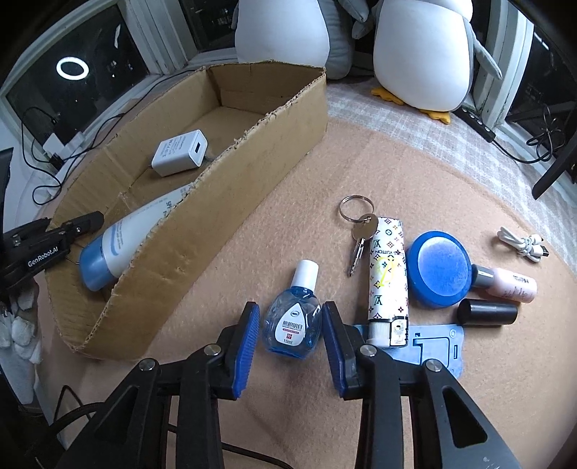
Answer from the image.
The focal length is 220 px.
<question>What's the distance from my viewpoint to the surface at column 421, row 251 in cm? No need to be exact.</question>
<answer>12</answer>
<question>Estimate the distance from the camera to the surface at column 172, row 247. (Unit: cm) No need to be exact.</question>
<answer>10</answer>
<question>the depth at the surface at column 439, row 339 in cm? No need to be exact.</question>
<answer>10</answer>
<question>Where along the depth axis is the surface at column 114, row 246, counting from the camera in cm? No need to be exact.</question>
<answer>12</answer>
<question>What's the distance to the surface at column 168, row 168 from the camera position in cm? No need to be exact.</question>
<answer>18</answer>
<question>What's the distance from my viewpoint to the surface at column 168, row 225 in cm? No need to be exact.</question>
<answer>9</answer>
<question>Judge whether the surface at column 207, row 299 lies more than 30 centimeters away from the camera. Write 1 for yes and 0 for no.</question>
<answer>0</answer>
